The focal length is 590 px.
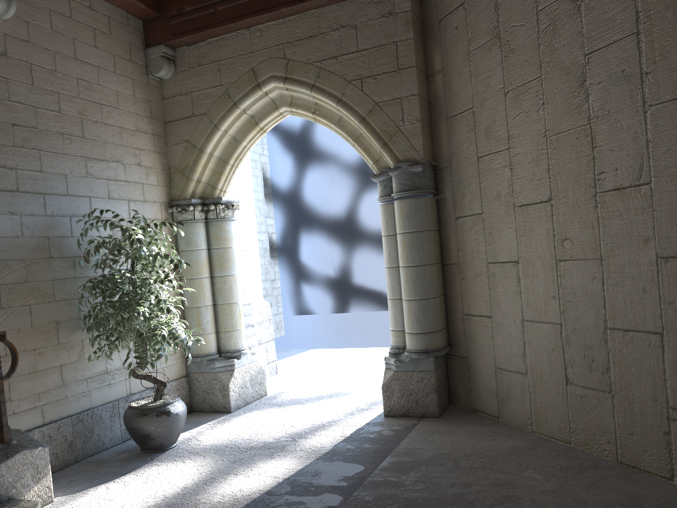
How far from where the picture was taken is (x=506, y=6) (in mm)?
3377

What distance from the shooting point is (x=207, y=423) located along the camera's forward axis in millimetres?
4421

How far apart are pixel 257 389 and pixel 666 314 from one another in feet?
11.0

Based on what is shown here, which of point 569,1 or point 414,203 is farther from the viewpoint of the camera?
point 414,203

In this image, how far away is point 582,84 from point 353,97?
5.48 feet

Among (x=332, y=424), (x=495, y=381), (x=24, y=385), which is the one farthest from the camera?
(x=332, y=424)

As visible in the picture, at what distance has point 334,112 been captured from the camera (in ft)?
14.3

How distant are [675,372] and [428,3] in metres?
2.93

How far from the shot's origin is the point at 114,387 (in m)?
4.09

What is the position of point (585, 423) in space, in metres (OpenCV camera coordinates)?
(1.32, 0.76, 3.12)

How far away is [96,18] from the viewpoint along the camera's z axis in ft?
13.7

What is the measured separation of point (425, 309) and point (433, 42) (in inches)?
73.3

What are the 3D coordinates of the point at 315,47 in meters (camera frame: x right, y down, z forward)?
(-0.17, -1.68, 4.21)

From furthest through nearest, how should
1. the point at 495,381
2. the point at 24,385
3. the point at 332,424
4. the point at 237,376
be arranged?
1. the point at 237,376
2. the point at 332,424
3. the point at 495,381
4. the point at 24,385

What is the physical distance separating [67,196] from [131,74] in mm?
1225

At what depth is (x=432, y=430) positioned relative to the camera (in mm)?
3758

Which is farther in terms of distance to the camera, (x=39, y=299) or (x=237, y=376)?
(x=237, y=376)

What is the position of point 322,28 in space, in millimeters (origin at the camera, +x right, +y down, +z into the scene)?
(-116, -1808, 4184)

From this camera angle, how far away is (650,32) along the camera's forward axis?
2548 mm

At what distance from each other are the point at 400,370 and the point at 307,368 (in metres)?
2.43

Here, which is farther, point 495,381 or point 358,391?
point 358,391

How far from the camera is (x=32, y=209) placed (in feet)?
11.8

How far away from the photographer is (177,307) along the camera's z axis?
146 inches
